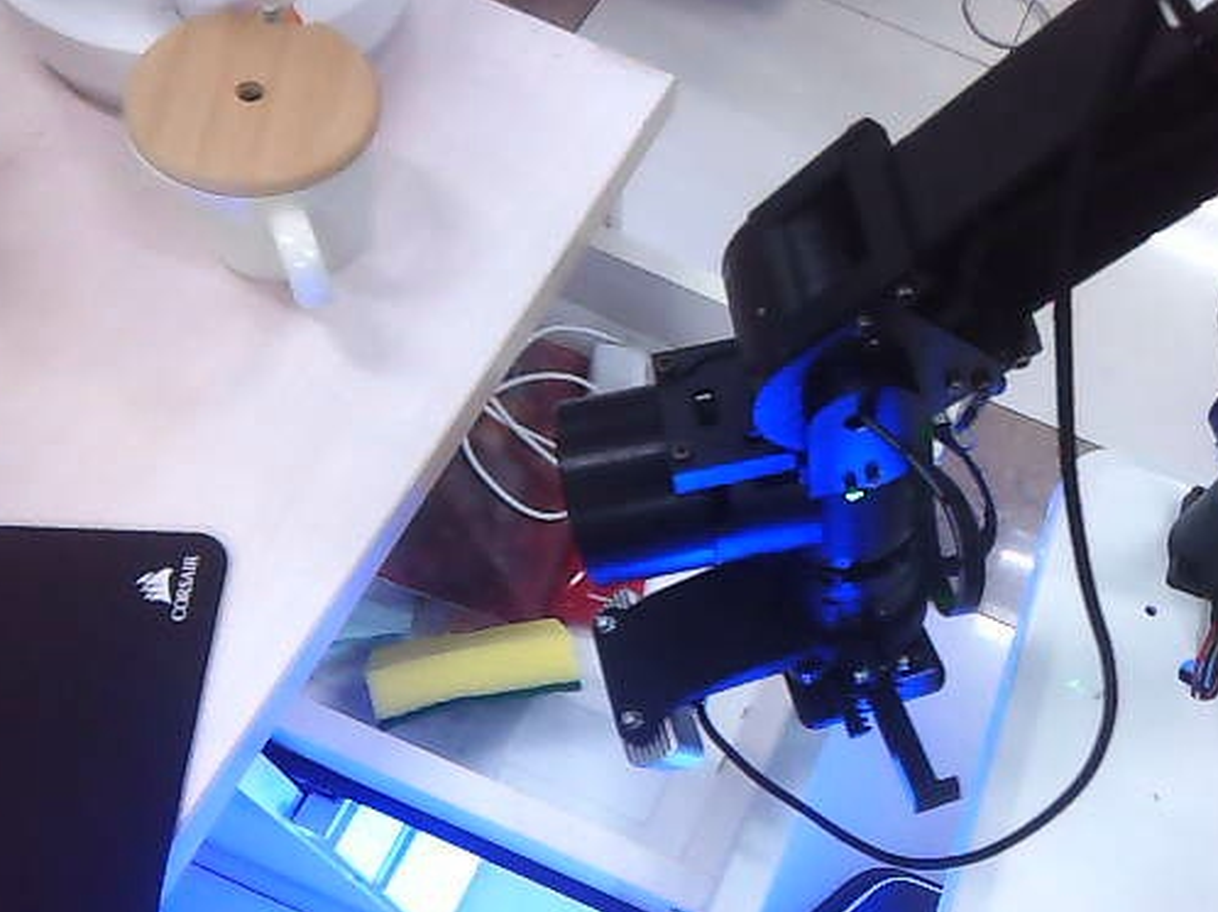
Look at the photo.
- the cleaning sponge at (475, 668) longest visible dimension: 4 inches.
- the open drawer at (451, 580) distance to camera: 25 inches.
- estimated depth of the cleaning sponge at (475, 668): 22 inches.
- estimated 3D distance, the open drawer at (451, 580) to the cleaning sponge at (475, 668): 3 inches.
